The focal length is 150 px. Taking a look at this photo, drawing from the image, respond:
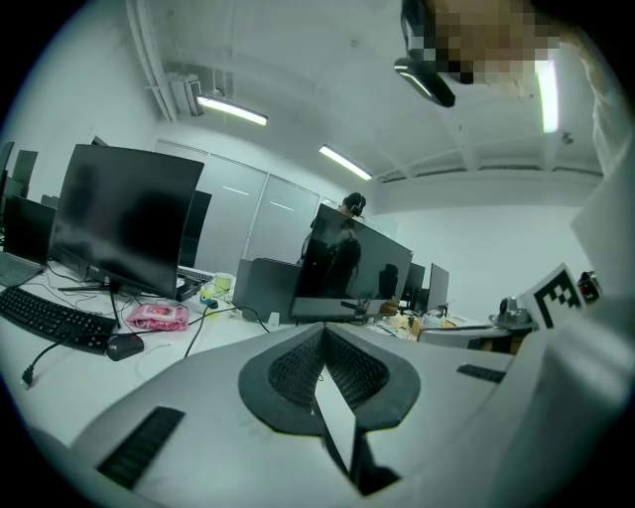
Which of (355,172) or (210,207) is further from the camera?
(355,172)

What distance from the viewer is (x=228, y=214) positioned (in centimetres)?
243.1

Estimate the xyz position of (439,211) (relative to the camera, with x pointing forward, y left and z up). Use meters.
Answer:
(2.645, -2.531, 0.860)

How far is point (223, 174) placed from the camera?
7.506 feet

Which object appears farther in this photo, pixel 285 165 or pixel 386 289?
pixel 285 165

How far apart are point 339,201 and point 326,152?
1.30m

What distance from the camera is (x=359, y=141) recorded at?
272.6 cm

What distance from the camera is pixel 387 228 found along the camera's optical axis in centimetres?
358.1

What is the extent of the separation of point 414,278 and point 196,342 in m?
1.64

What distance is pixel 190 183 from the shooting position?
27.4cm

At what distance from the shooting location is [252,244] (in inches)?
106.10

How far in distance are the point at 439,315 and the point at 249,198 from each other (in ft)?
10.01

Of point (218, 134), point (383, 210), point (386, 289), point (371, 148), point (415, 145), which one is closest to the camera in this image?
point (386, 289)

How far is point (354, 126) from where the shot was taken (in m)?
2.36

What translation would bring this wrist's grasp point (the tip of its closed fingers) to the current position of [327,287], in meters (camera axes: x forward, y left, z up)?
(0.374, -0.017, -0.063)

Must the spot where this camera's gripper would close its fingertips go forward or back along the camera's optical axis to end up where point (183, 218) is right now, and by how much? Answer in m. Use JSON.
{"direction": "forward", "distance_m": 0.171}

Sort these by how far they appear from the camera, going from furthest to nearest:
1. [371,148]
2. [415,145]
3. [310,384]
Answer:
1. [371,148]
2. [415,145]
3. [310,384]

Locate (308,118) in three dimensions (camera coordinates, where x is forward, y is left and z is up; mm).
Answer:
(2415, 249, 2697)

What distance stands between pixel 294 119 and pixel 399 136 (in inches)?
84.85

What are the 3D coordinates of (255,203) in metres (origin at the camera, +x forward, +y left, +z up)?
(2.642, 1.236, 0.919)

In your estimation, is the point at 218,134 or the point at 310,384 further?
the point at 218,134

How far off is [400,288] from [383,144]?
126.94 inches

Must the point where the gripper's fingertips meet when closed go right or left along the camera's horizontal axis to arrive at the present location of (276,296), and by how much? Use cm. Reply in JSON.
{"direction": "left", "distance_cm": 17.4}

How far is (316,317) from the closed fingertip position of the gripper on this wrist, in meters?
0.41

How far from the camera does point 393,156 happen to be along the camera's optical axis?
9.290ft

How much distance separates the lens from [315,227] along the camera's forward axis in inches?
16.88

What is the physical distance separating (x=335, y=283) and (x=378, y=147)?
3.41m
